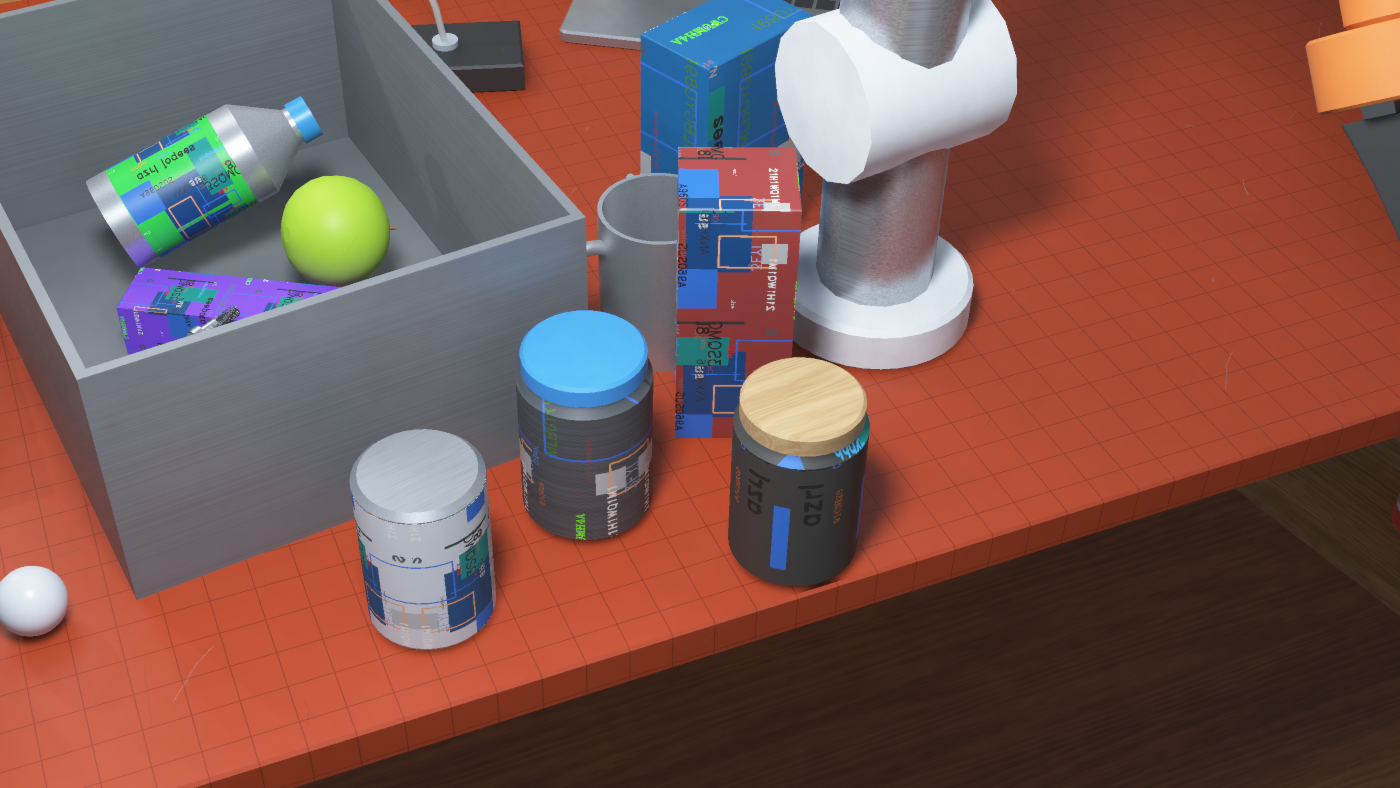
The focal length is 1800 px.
Let me know whether the ball seen at x=32, y=601 is farther from the camera than 6 feet.
=> No
I'd like to know which is nearer the camera: the can seen at x=424, y=538 or the surface at x=1387, y=704.
=> The can seen at x=424, y=538
Checking: how far is the bottle seen at x=200, y=176 from my camera right now (feet)? Round it.
=> 4 feet
From this vantage point, how far off is the jar seen at x=585, y=424 (feet)? Round it.
=> 3 feet
distance from camera to the surface at x=1287, y=104 (feet)? Round it.
=> 5 feet
